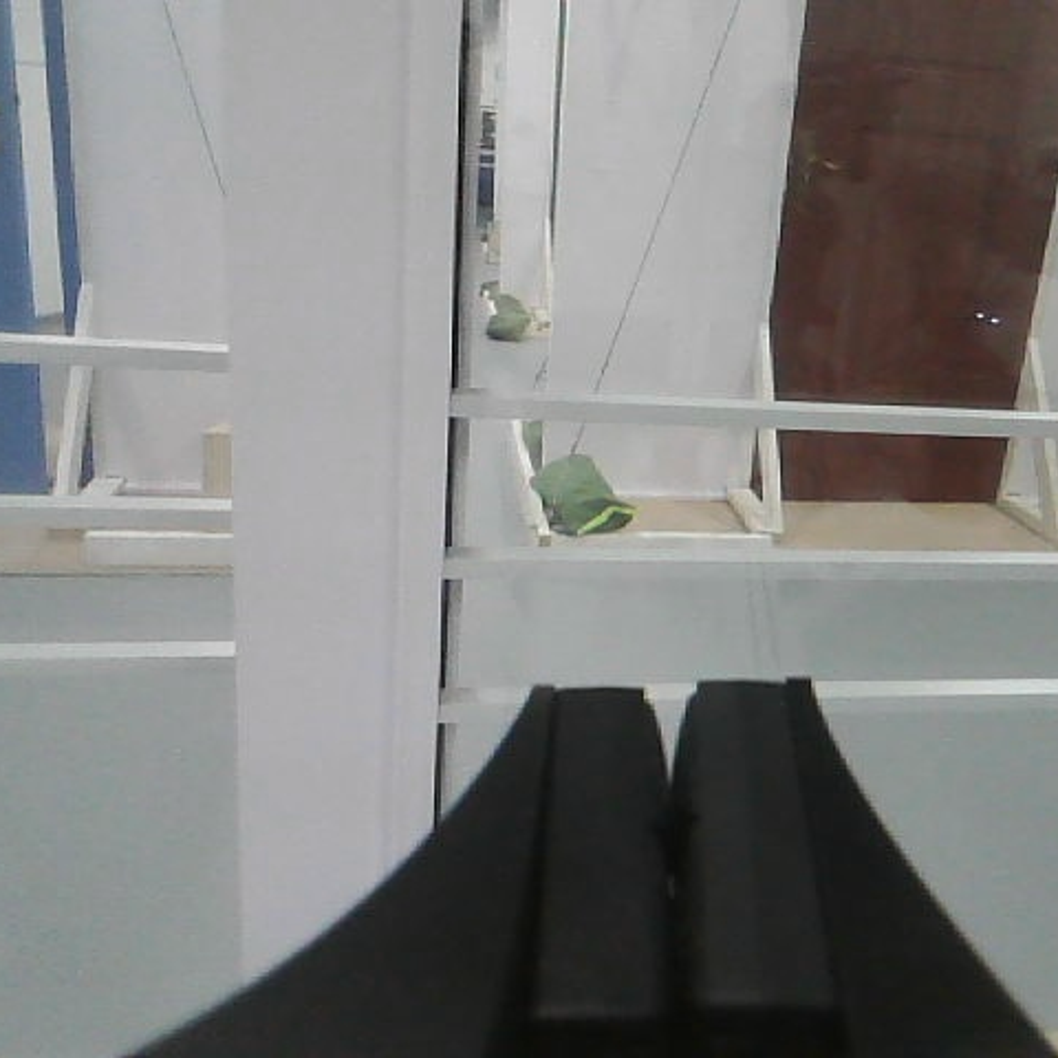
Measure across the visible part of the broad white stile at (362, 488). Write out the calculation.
True size: about 7.8 cm
Opposite edges: (234, 488), (444, 488)
Size in pixels = 444 - 234 = 210 px
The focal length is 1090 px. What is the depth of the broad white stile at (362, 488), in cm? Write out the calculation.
Depth = focal length * true size / size in pixels = 1090 * 7.8 / 210 = 40.5 cm
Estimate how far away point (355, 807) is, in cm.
46.5
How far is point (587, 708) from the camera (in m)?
0.110
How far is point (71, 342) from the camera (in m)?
0.433
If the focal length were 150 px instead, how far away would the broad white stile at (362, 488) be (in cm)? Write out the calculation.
Depth = focal length * true size / size in pixels = 150 * 7.8 / 210 = 5.6 cm
